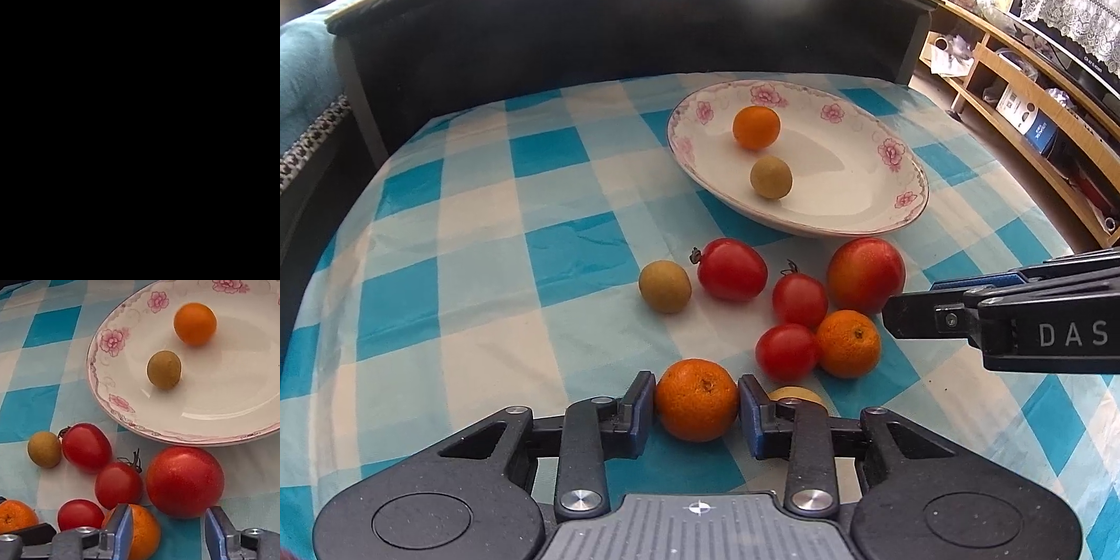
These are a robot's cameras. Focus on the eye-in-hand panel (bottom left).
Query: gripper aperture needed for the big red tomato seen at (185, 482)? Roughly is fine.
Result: 4 cm.
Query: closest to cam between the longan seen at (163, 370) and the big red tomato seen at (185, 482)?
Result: The big red tomato.
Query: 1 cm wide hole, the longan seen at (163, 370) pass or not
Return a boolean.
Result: False
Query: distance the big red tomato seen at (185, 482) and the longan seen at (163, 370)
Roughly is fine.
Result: 9 cm.
